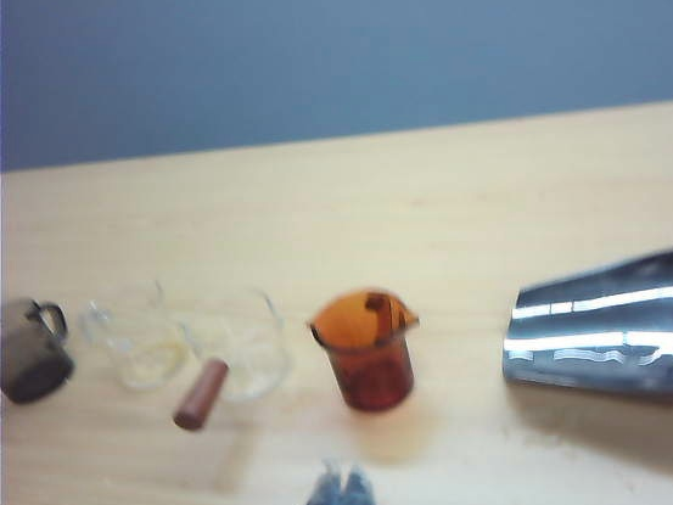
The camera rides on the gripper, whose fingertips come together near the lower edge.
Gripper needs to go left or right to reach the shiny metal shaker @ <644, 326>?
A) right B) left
A)
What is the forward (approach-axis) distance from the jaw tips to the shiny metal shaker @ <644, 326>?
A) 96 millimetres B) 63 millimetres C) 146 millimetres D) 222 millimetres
D)
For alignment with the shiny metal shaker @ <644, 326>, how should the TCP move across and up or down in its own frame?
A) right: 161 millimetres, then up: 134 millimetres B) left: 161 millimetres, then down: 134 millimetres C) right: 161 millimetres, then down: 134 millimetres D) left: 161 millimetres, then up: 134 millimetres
C)
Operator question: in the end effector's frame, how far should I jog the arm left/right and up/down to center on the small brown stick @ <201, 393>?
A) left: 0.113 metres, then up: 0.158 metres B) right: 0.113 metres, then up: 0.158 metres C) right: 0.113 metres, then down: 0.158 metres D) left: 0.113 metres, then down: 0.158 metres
D)
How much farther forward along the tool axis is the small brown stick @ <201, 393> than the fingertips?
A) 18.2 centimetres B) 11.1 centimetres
A)
